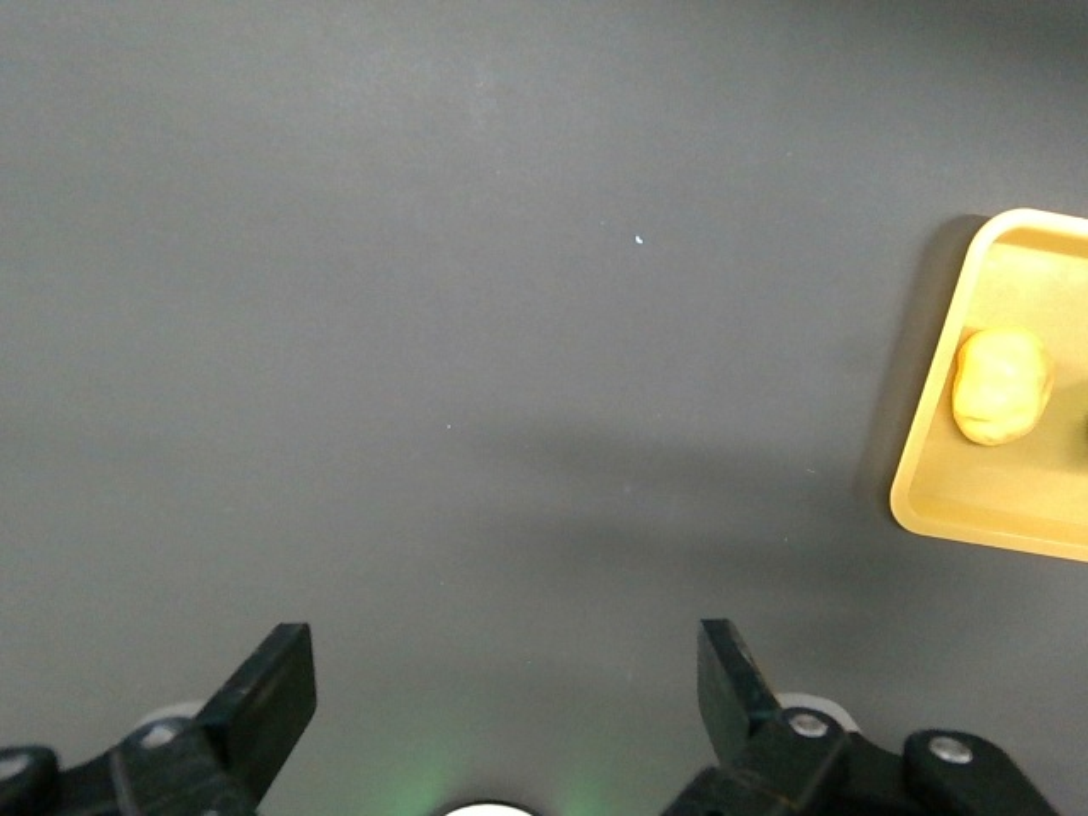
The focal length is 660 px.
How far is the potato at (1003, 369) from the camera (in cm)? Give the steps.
True size: about 8.8 cm
Edges: (1003, 328), (1003, 442)
Size in the image = 442 - 328 = 114 px
Distance from the camera = focal length * true size / size in the image = 660 * 8.8 / 114 = 50.9 cm
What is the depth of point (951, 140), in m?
0.496
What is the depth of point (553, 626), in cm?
60.1
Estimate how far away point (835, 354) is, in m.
0.537
